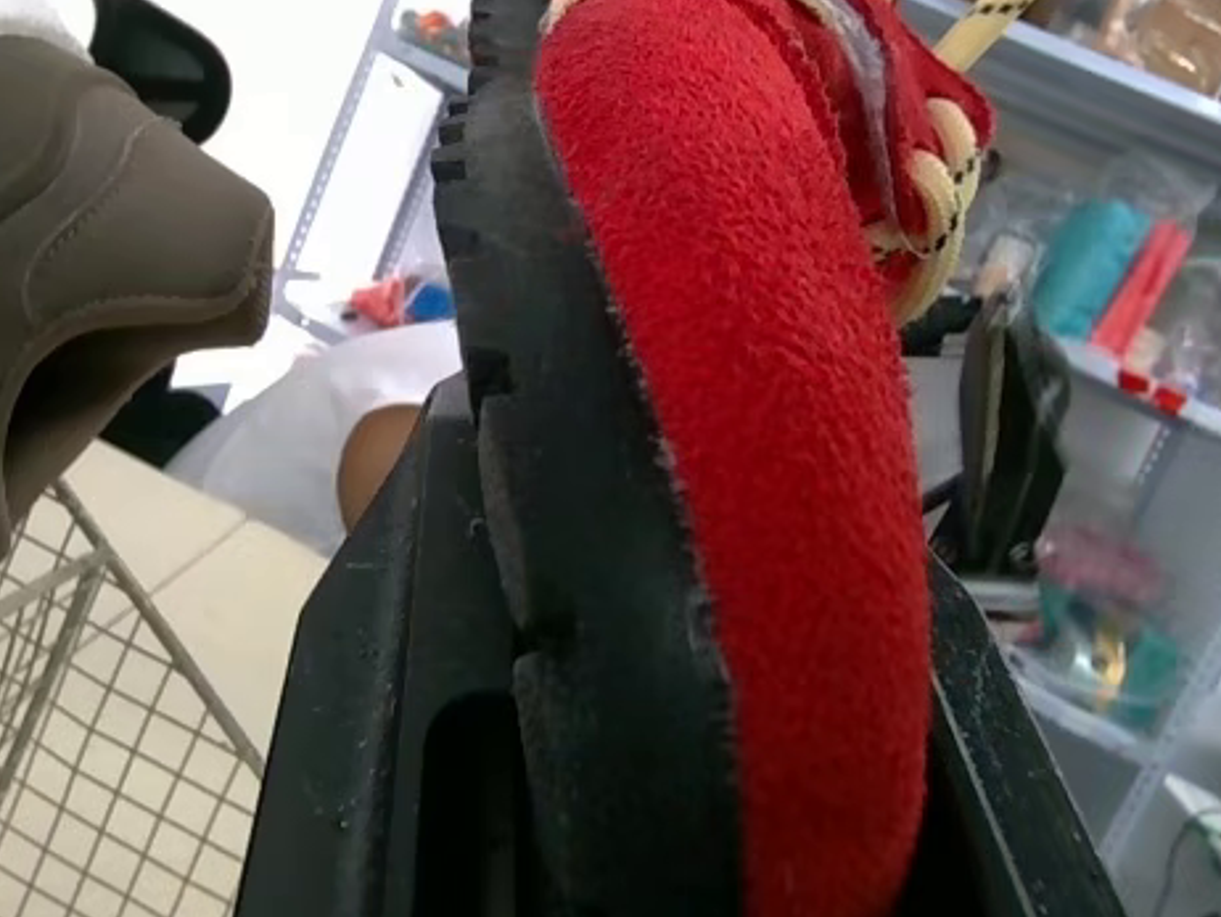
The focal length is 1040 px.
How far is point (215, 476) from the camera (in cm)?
90.6
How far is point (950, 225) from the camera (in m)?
0.090
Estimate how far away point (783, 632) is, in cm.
5.3
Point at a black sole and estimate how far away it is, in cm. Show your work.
Position in the image: (503, 204)
Endpoints: (479, 464), (657, 435)
Span in pixels = √((657 - 479)² + (464 - 435)²) = 180 px
Actual span ≈ 1.1 cm
Depth = focal length · actual span / span in pixels = 1040 · 1.1 / 180 = 6.4 cm
